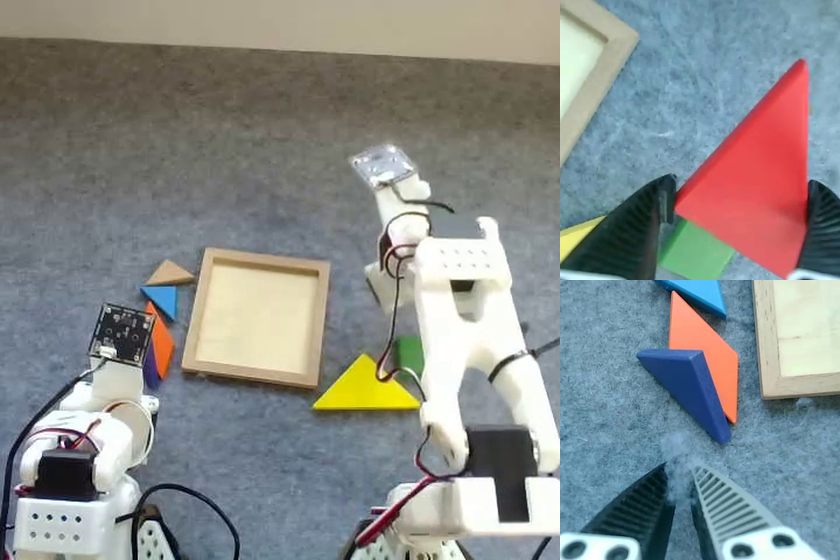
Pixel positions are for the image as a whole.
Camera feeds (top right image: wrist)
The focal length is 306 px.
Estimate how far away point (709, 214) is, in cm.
11.2
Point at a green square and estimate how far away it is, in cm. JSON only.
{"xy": [697, 252], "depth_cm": 17.1}
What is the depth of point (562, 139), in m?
0.151
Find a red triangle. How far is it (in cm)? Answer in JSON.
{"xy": [757, 180], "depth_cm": 10.5}
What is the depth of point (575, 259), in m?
0.079
